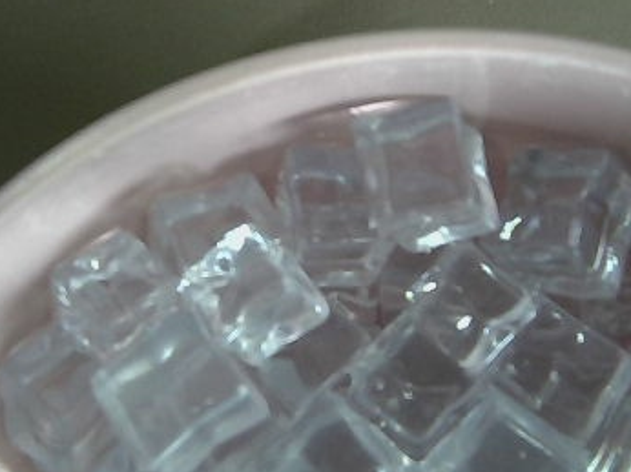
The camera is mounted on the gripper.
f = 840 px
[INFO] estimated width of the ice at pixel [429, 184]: 2.3 cm.
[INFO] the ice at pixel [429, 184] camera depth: 15.7 cm.
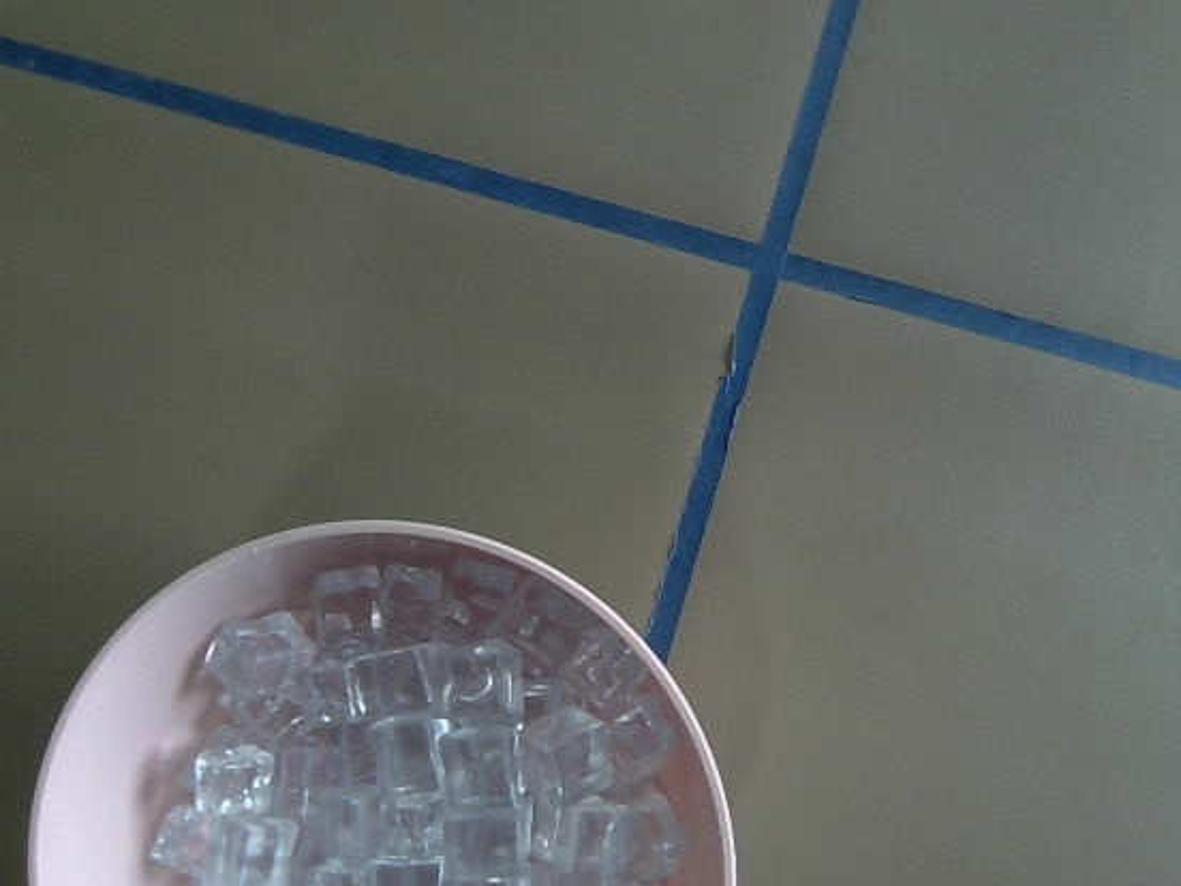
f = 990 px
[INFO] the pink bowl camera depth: 30.7 cm.
